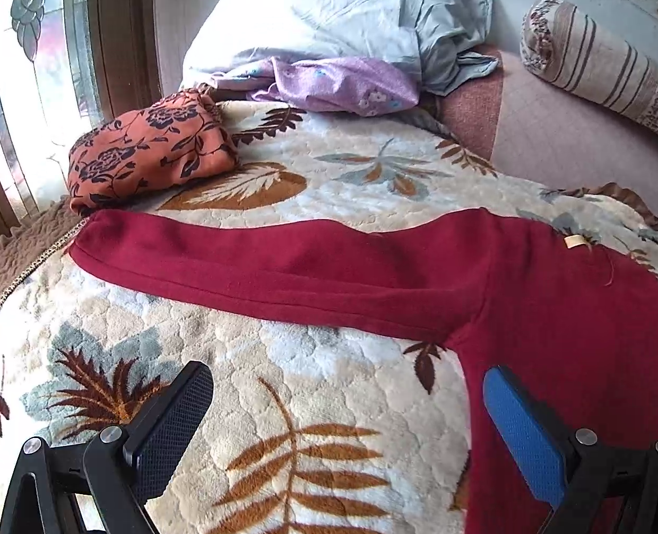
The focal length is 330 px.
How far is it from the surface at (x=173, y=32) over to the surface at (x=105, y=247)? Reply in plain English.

The distance is about 88.1 centimetres.

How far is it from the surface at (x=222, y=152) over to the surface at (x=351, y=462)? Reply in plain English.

The distance is about 35.5 centimetres.

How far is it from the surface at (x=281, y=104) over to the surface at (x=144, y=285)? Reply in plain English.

The distance is about 39.8 centimetres.

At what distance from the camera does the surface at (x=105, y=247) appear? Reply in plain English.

Depth: 27.7 centimetres.

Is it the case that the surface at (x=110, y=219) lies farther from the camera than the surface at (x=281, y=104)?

no

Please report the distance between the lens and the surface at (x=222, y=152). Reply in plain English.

Close to 37.0 centimetres.

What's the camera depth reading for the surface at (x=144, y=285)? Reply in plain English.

24.8 centimetres from the camera.

